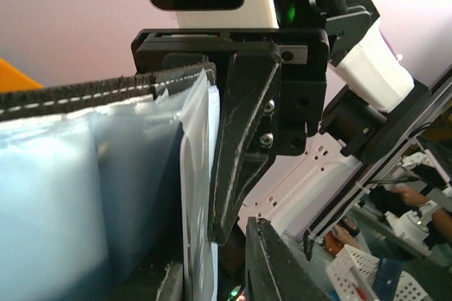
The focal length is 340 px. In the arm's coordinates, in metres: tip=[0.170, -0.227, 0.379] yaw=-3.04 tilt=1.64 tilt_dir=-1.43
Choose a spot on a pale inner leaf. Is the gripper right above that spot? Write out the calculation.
Pale inner leaf: pixel (200, 188)
Going straight down, the gripper lands at: (207, 253)
Gap right in the picture ≈ -0.011 m
Gap up in the picture ≈ 0.008 m
Picture right, in the arm's axes = (cos(yaw), sin(yaw)) = (cos(-3.04), sin(-3.04)) = (-0.995, -0.101)
Picture up, in the arm's axes = (-sin(yaw), cos(yaw)) = (0.101, -0.995)
Move = gap right * picture right + gap up * picture up = -0.011 * (-0.995, -0.101) + 0.008 * (0.101, -0.995) = (0.012, -0.007) m
New position = tip + move = (0.170, -0.227) + (0.012, -0.007) = (0.182, -0.234) m
Distance to move = sqrt(0.012^2 + (-0.007)^2) = 0.014 m
Lined up (within 0.02 m)? 0.014 < 0.02, so yes
